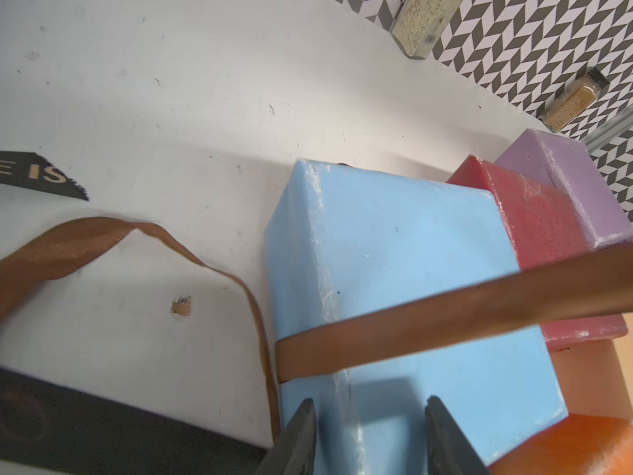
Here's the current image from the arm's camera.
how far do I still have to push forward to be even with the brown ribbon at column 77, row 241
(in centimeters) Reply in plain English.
The fingertips would draw even with the brown ribbon at column 77, row 241 after a forward move of 5.8 centimeters.
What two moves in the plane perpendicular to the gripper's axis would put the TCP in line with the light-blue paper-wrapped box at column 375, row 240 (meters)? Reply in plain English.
The sideways and vertical offset from the gripper's axis to the light-blue paper-wrapped box at column 375, row 240 is 0.012 meters to the right and 0.036 meters up.
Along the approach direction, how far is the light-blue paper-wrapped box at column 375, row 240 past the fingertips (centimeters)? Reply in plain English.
Only counting the approach direction, the light-blue paper-wrapped box at column 375, row 240 is forward of the fingertip plane by 4.7 centimeters.
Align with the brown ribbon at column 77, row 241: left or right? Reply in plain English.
In this image, the brown ribbon at column 77, row 241 sits on the gripper's left.
